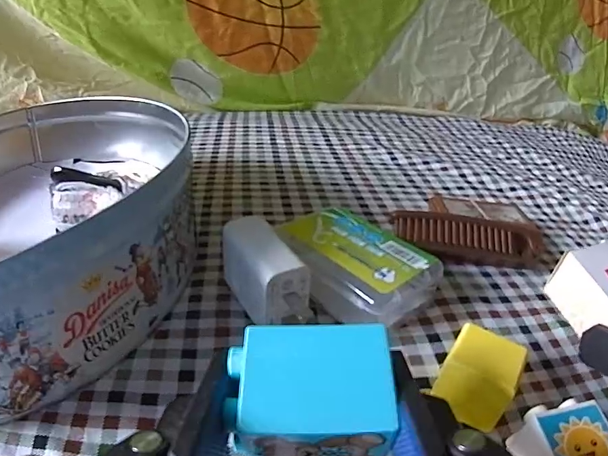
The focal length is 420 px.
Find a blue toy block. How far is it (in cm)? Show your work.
Position in the image: (317, 404)
Endpoints: (238, 398), (395, 396)
Size in the image = sqrt((395 - 238)^2 + (398 - 396)^2) = 157 px
True size ≈ 3.7 cm
Depth = focal length * true size / size in the image = 420 * 3.7 / 157 = 9.9 cm
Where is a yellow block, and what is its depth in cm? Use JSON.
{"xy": [482, 368], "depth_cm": 13.5}
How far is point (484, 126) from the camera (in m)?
0.510
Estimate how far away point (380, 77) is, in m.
0.487
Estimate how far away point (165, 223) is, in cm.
17.0
